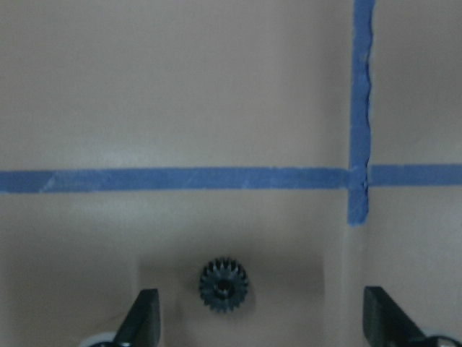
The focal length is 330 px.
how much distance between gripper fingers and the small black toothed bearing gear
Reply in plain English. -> Something like 0.021 m.
